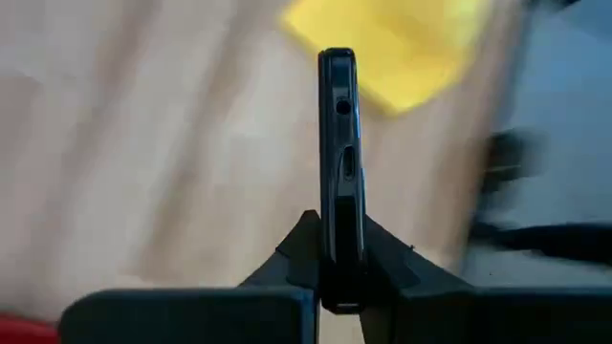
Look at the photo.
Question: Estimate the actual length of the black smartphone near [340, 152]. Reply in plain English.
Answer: 7.0 cm, roughly.

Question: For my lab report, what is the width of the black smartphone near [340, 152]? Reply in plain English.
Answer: Best guess: 1.1 cm.

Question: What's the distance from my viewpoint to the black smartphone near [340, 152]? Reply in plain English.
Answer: About 8.0 cm from the camera.

